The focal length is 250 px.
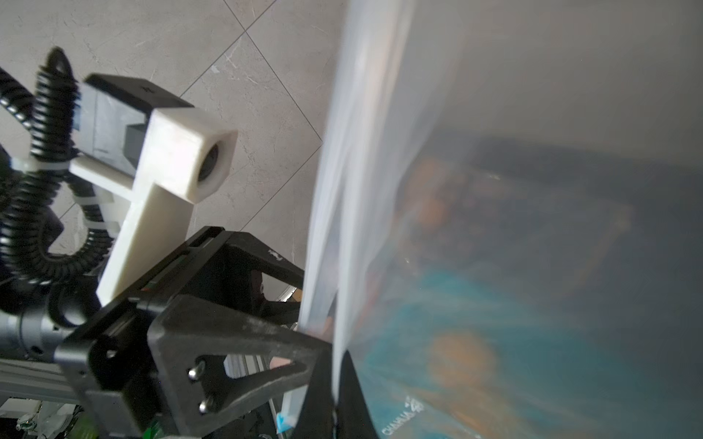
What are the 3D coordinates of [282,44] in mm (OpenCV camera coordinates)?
(-112, -322, 484)

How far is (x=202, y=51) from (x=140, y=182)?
448mm

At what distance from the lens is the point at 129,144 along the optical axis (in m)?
0.109

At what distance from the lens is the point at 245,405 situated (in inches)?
4.75

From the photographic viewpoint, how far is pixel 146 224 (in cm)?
11.0

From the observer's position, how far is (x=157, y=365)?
4.01 inches

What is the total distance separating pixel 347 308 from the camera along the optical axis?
8.6 centimetres

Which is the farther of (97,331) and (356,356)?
(356,356)

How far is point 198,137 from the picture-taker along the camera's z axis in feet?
0.315

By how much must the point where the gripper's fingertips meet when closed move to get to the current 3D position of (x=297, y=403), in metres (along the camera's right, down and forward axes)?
(-0.020, 0.031, 0.022)

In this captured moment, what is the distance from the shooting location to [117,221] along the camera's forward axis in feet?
0.387

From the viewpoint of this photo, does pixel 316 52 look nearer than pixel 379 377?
No

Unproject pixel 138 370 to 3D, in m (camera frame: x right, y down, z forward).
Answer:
(-0.087, 0.061, 0.107)

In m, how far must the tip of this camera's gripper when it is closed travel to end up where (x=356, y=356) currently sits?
0.367

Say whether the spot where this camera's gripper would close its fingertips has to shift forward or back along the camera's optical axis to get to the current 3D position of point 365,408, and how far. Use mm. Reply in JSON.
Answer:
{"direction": "back", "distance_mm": 28}

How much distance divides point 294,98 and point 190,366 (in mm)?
526

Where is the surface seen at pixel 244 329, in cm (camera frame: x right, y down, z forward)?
(-4.2, 4.5, 10.9)

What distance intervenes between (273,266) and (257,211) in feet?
1.532

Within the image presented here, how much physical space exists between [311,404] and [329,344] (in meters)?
0.029

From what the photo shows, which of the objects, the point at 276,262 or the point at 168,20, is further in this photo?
the point at 168,20

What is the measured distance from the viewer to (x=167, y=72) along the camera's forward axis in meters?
0.421

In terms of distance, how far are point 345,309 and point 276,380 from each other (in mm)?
58

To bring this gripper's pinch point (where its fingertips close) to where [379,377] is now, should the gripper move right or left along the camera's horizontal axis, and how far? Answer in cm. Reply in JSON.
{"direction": "right", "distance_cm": 7.5}

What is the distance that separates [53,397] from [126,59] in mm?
456

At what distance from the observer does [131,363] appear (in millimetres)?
107

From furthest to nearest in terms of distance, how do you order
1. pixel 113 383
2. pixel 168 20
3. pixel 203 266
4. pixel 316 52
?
pixel 316 52
pixel 168 20
pixel 203 266
pixel 113 383

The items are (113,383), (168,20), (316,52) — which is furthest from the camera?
(316,52)
